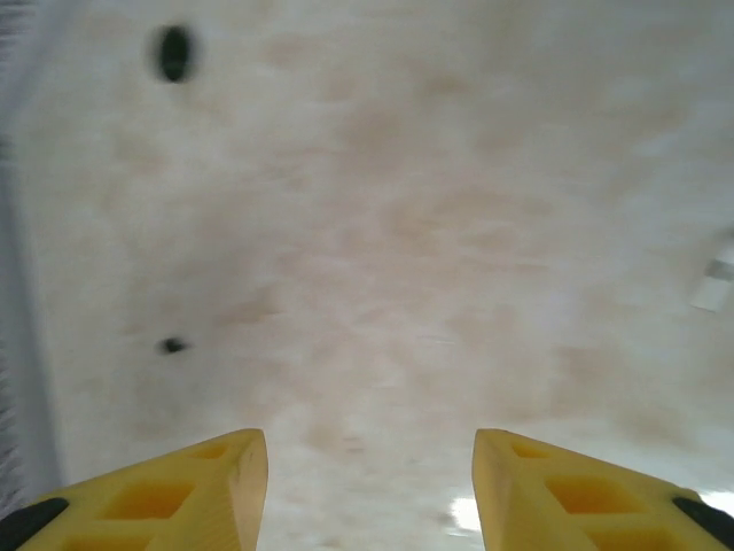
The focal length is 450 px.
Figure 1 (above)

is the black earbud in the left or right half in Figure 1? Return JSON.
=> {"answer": "left"}
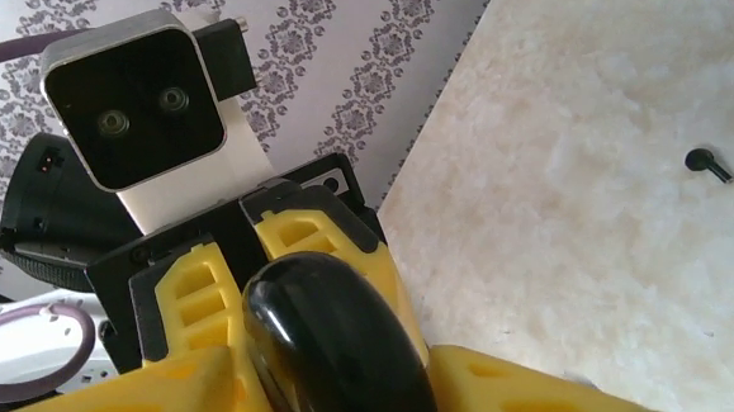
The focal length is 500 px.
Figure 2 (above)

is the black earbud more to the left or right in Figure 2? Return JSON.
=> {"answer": "right"}
